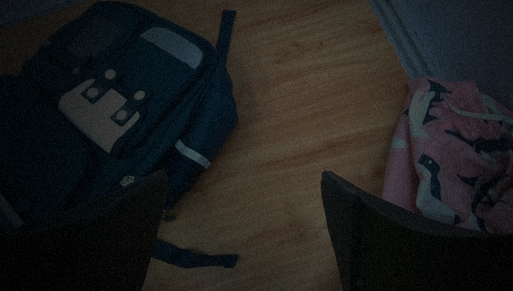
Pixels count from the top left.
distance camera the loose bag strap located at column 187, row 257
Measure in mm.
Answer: approximately 352 mm
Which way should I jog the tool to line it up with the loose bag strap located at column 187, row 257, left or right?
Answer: left
